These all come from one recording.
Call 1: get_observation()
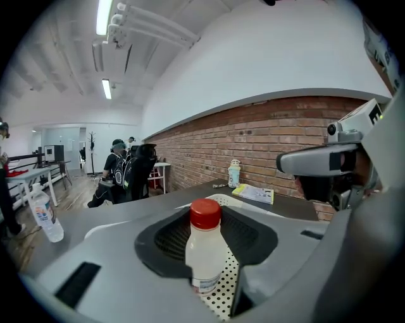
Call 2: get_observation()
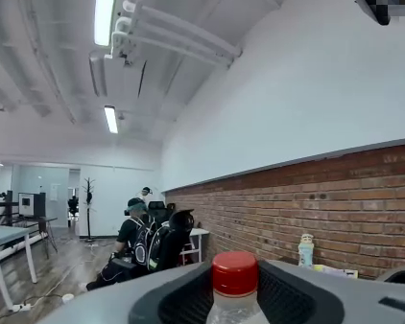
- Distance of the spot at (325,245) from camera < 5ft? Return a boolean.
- True
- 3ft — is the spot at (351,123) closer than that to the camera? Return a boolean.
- True
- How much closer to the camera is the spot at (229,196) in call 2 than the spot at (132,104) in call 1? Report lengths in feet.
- 6.2ft.
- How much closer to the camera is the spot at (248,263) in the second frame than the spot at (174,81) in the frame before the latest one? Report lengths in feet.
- 4.3ft.
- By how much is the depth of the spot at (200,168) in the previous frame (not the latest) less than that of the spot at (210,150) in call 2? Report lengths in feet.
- 2.0ft.
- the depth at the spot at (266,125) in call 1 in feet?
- 2.0ft.
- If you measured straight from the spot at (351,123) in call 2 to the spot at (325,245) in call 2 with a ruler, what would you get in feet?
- 2.3ft.
